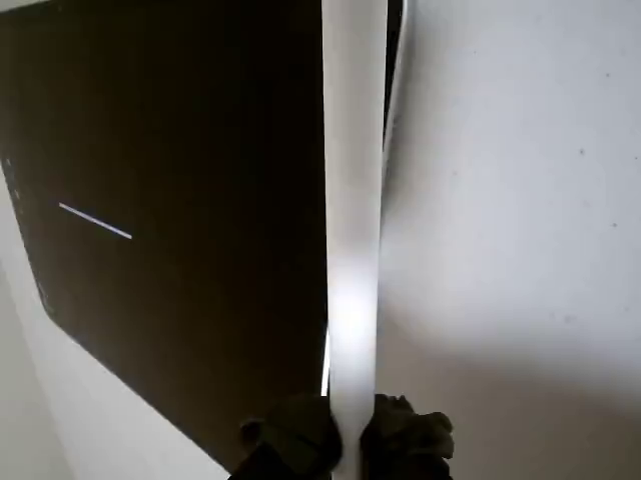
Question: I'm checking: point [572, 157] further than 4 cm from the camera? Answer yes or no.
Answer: yes

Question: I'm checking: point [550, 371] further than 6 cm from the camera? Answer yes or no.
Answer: yes

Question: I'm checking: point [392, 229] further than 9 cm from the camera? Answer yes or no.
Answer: yes

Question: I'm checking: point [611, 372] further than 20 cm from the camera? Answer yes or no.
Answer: no

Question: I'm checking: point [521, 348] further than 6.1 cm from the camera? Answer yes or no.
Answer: yes

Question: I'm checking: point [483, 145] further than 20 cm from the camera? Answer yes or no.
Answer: no

